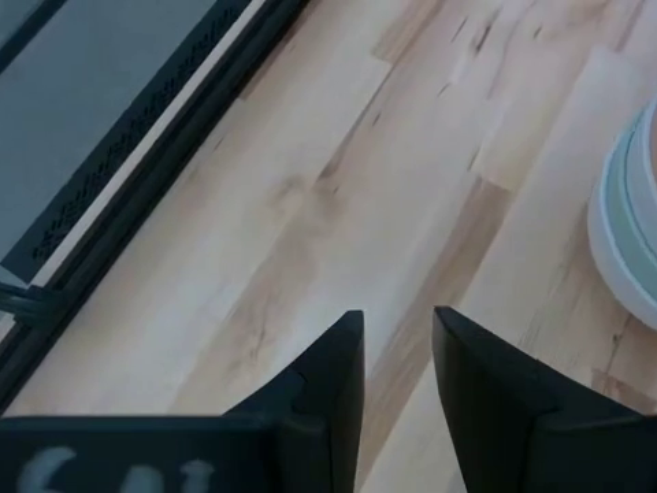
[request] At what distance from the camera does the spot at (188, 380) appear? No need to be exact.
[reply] 12 in
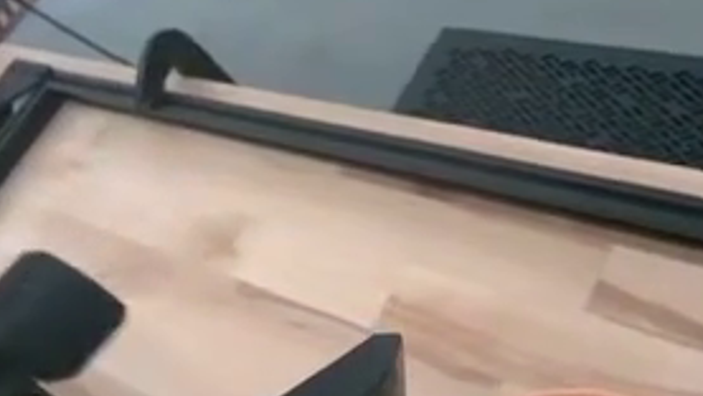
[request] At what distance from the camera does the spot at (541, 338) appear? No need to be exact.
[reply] 16 in
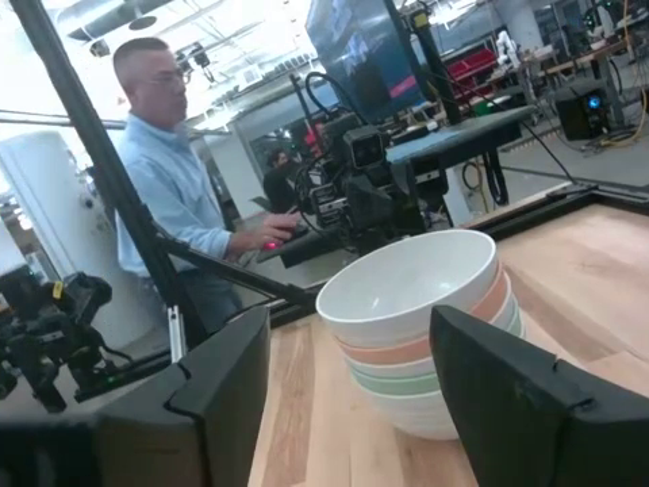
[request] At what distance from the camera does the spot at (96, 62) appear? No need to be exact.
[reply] 165 in
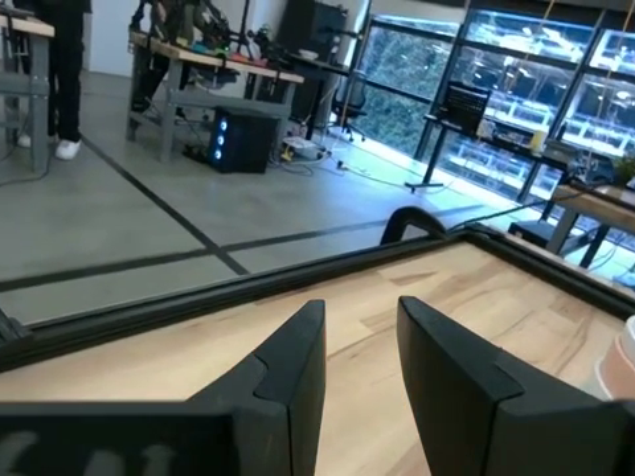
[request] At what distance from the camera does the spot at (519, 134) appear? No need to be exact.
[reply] 141 in
